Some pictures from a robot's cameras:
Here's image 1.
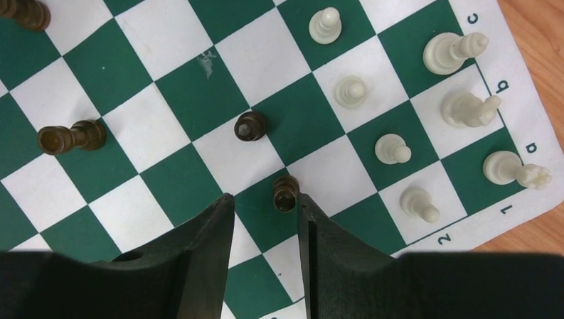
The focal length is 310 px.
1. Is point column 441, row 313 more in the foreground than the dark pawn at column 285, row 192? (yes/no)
yes
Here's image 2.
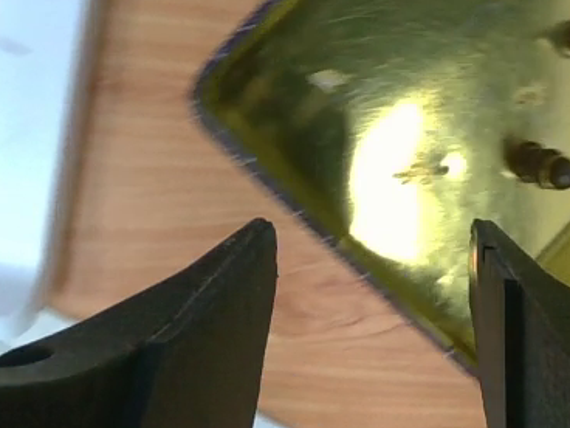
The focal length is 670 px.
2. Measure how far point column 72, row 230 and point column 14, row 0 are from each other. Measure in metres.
0.084
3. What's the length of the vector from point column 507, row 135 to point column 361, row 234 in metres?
0.070
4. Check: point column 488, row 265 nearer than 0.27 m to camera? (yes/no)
yes
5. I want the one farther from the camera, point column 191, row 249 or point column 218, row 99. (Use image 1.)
point column 218, row 99
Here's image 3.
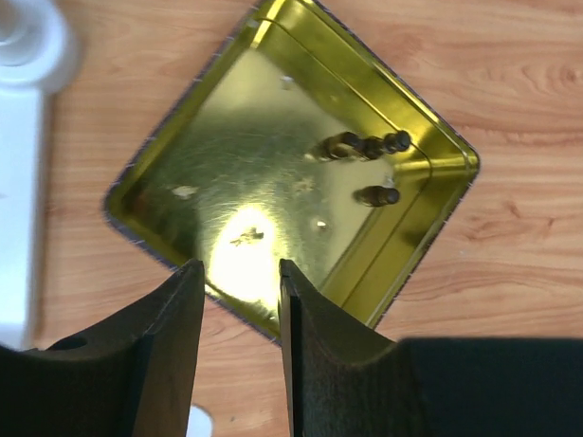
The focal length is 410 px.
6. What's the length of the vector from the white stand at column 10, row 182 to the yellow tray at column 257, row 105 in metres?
0.157
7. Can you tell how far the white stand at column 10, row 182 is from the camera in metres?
0.217
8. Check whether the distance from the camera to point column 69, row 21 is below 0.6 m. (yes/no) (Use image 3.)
yes
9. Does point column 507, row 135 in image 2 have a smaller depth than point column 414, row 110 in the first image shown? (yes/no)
no
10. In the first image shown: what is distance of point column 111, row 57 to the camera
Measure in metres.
0.159
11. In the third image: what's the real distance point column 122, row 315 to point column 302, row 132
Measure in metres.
0.216
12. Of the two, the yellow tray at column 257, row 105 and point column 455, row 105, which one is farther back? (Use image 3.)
point column 455, row 105
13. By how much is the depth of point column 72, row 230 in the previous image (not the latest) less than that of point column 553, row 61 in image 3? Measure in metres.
0.085
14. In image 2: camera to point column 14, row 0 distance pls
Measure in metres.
0.230
